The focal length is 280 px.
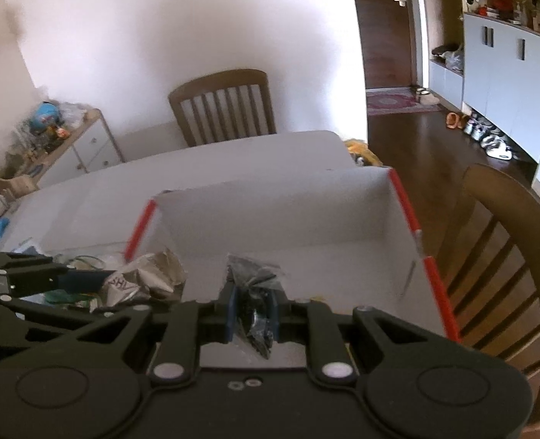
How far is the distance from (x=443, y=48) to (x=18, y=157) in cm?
333.5

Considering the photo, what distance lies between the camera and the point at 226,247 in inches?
14.53

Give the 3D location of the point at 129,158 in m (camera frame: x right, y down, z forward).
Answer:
(-0.759, -0.333, 1.394)

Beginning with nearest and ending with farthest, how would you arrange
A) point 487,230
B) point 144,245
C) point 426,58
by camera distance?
1. point 144,245
2. point 487,230
3. point 426,58

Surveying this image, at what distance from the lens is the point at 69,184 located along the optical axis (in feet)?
2.261

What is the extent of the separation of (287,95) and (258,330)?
1261 millimetres

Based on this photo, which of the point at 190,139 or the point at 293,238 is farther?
the point at 190,139

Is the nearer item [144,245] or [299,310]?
[299,310]

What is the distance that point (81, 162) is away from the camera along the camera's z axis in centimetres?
104.0

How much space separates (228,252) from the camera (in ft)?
1.230

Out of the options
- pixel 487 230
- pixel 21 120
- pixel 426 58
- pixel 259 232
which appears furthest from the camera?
pixel 426 58

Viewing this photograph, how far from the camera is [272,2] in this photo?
924 mm

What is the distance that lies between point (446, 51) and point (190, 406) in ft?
10.043

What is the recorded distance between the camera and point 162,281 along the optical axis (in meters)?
0.166

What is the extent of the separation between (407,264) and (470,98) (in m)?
2.404

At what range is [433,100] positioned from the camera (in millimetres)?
2244

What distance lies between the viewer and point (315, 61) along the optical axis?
1.109 metres

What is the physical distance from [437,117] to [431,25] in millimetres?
977

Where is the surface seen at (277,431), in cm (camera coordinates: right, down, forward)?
(0.2, 3.7, 4.0)

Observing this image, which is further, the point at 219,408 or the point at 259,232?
the point at 259,232

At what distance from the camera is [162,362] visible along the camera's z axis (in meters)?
0.057

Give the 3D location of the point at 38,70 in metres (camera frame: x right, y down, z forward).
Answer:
(-1.193, -0.791, 0.970)

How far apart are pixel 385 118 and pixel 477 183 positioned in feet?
6.781
